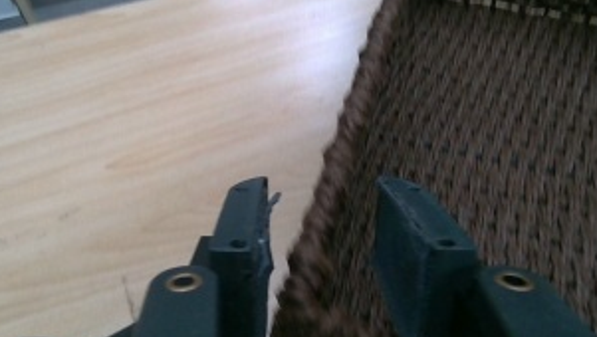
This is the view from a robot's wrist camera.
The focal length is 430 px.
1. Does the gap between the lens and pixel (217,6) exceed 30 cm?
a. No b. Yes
b
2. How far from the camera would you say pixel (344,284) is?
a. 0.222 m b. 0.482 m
a
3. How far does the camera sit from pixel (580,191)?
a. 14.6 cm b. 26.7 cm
b
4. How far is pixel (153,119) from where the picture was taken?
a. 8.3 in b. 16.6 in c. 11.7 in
c
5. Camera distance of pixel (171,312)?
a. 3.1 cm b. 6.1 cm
b
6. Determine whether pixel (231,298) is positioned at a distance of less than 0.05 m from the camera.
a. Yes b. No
b
